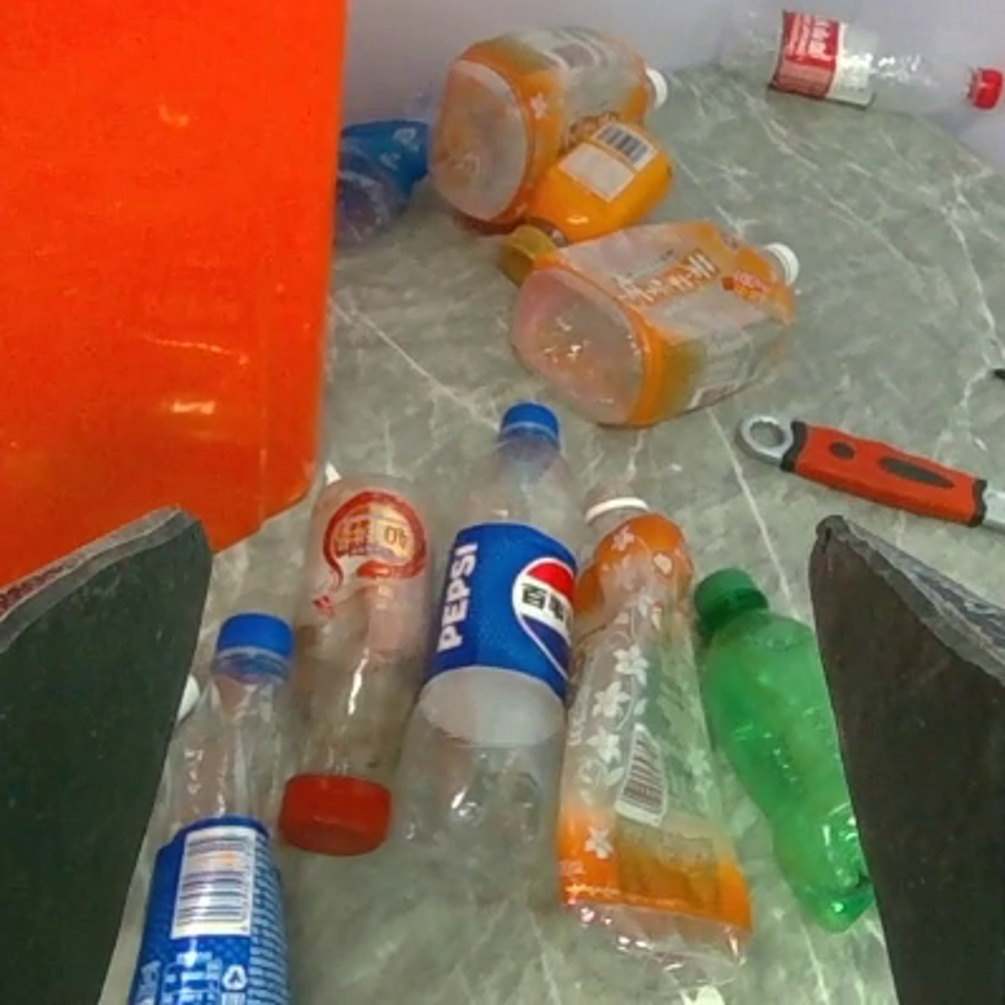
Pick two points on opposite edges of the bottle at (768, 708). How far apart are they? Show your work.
True span ≈ 15.2 cm
Edge pixels: (738, 571), (815, 919)
Apparent span = √((815 - 738)² + (919 - 571)²) = 356 px
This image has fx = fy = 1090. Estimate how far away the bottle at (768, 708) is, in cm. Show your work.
Distance from the camera = focal length × true span / apparent span = 1090 × 15.2 / 356 = 46.5 cm
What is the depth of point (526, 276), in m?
0.66
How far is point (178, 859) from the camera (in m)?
0.35
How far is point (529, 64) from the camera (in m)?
0.64
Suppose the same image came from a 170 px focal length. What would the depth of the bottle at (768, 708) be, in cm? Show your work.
Distance from the camera = focal length × true span / apparent span = 170 × 15.2 / 356 = 7.3 cm
